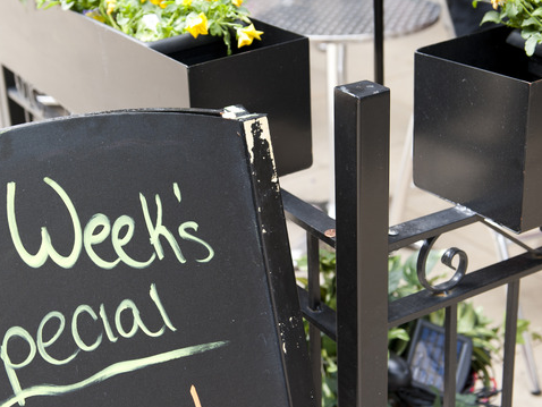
Which is closer to where the photo was taken from, the rectangular metal planter near column 157, row 74 or the round metal table near column 341, row 22? Answer: The rectangular metal planter.
Find the distance between the black metal post near column 362, row 262 and the camera. A rough figure will do. Answer: About 1.8 meters.
How far apart, point to point, are the black metal post near column 362, row 262 and the round metal table near column 341, row 22? A rough figure will do. Answer: About 1.8 meters.
